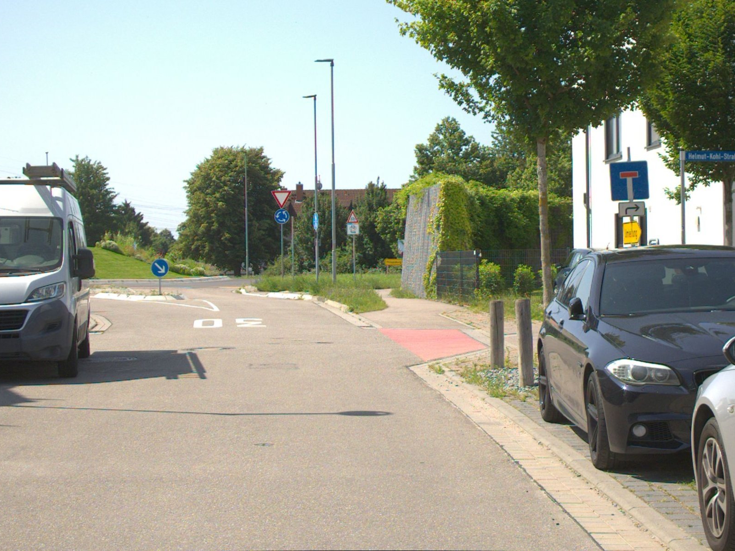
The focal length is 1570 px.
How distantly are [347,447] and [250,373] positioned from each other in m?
7.41

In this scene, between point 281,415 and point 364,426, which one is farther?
point 281,415

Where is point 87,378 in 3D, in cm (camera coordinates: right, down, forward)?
(-333, 122, 1875)

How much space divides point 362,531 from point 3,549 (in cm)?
188

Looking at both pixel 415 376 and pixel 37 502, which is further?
pixel 415 376

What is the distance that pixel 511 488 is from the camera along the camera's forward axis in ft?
33.0

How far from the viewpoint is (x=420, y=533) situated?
8.43 meters

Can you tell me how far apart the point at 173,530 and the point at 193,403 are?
685cm

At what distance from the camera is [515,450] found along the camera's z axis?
466 inches

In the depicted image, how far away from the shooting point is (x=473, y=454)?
11595 mm

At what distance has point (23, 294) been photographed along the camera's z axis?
60.2 ft

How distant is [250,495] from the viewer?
966 cm

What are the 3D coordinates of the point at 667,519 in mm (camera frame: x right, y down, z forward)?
(1654, 1338, 8693)

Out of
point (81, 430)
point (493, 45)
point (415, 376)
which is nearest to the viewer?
point (81, 430)

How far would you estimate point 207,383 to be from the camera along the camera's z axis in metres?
17.9

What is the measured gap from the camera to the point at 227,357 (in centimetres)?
2192

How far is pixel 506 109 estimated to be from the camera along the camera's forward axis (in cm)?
1799

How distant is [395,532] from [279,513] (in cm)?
93

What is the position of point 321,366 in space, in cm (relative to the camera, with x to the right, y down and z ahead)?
(-60, 118, 2046)

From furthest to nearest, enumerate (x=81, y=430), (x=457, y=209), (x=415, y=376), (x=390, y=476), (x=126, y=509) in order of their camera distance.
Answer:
(x=457, y=209) → (x=415, y=376) → (x=81, y=430) → (x=390, y=476) → (x=126, y=509)

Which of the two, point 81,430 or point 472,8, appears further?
point 472,8

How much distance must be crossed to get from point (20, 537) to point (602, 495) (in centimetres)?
362

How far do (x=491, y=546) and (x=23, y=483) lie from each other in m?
3.49
